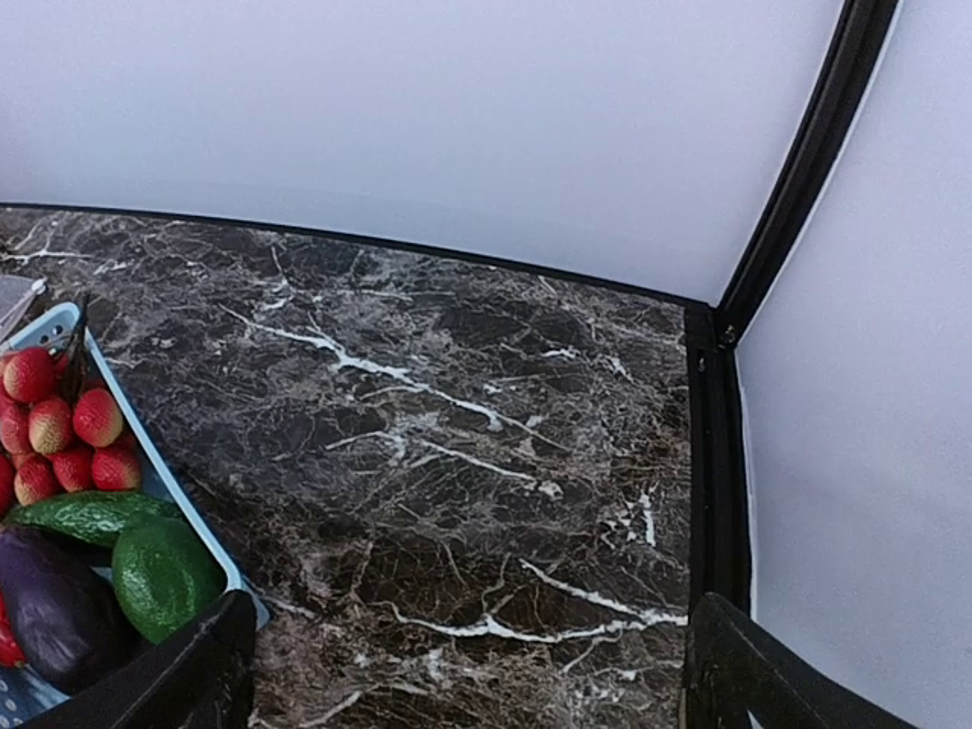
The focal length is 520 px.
Prompt: Suppose a haze effect is added that grows stronger toward the top of the picture; which of the dark purple eggplant or the cucumber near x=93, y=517 looks hazier?
Response: The cucumber.

Prompt: Measuring distance in pixels from the image's bottom edge, which of the dark purple eggplant or the cucumber is closer?
Response: The dark purple eggplant.

Prompt: Would shifting the gripper to the left, as the camera sees it, shrink its sideways misalignment with the dark purple eggplant?
Response: Yes.

